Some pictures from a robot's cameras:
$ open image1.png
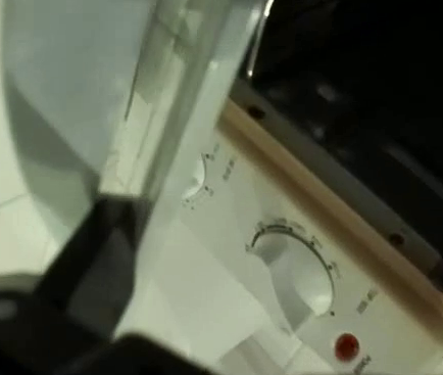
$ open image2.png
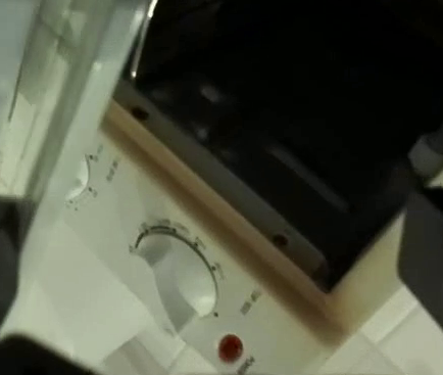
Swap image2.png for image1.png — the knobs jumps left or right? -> right
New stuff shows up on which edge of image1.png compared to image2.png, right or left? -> left
